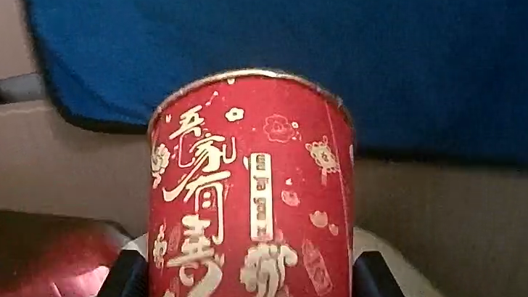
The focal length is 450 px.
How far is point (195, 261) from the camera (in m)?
0.10
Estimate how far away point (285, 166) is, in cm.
10.9
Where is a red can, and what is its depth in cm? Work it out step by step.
Location: (252, 152)
Edges: (149, 236), (351, 237)
Span in pixels = √((351 − 149)² + (237 − 236)²) = 202 px
Actual span ≈ 5.3 cm
Distance = focal length × actual span ÷ span in pixels = 450 × 5.3 ÷ 202 = 11.8 cm
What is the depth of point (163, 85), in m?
0.26
